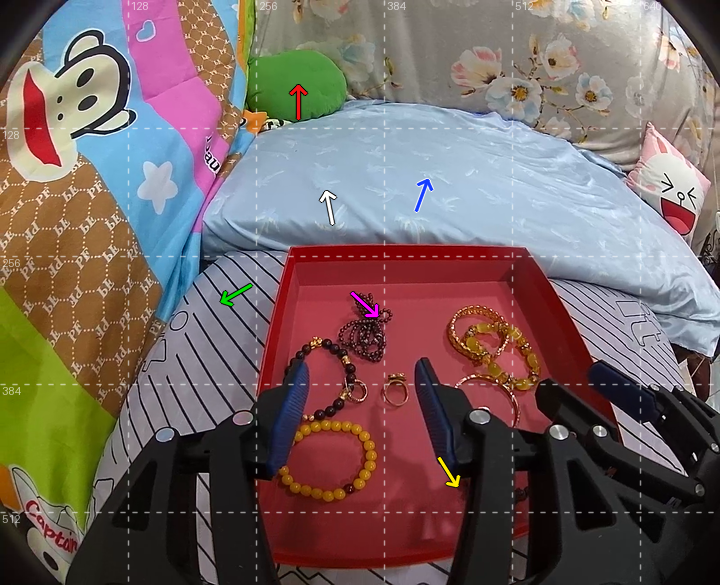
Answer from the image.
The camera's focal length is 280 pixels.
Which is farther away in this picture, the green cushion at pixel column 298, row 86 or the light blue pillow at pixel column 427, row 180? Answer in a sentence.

Of the green cushion at pixel column 298, row 86 and the light blue pillow at pixel column 427, row 180, the camera is farther from the green cushion.

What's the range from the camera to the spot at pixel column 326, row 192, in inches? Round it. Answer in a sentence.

The range from the camera to the spot at pixel column 326, row 192 is 13 inches.

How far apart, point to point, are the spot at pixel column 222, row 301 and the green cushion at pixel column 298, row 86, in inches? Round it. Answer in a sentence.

Taking depth into account, the spot at pixel column 222, row 301 and the green cushion at pixel column 298, row 86 are 28 inches apart.

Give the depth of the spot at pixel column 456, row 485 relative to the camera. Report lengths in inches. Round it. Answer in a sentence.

The spot at pixel column 456, row 485 lies at roughly 6 inches from the camera.

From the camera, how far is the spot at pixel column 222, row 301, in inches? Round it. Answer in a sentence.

Seen from the camera, the spot at pixel column 222, row 301 lies at a depth of 10 inches.

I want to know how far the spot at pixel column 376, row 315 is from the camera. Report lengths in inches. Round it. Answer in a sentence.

The spot at pixel column 376, row 315 is at a depth of 9 inches.

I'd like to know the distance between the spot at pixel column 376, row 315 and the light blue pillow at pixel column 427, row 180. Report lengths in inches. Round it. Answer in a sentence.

As the crow flies, the spot at pixel column 376, row 315 to the light blue pillow at pixel column 427, row 180 is 10 inches.

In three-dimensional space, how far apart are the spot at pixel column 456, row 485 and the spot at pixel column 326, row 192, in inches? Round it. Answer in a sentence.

distance from the spot at pixel column 456, row 485 to the spot at pixel column 326, row 192 is roughly 13 inches

